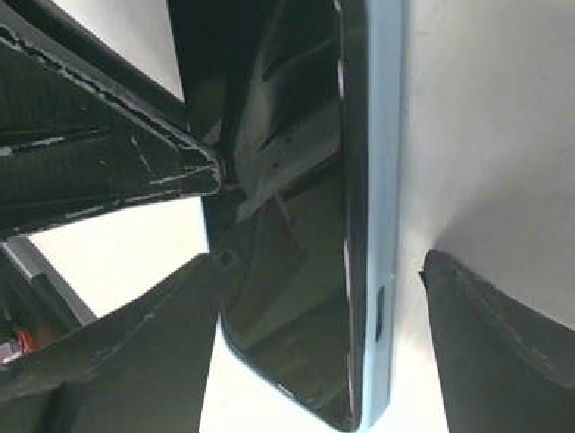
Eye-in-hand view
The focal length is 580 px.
Prompt: Work out how far the spot at pixel <18, 171> is from the camera's viewpoint. In cm, please. Digits only.
Response: 15.8

Prompt: Okay, how far behind the spot at pixel <293, 6> does the spot at pixel <330, 327> sit in cm? Digits only.
Response: 3.9

Prompt: the depth at the spot at pixel <528, 407> in cm? Digits only.
Response: 7.5

Prompt: How far does the camera sit from the spot at pixel <186, 109> in cm? Digits only.
Response: 17.9

Prompt: Depth check: is the spot at pixel <50, 108> in front of the spot at pixel <486, 140> from the camera's point of view?
Response: No

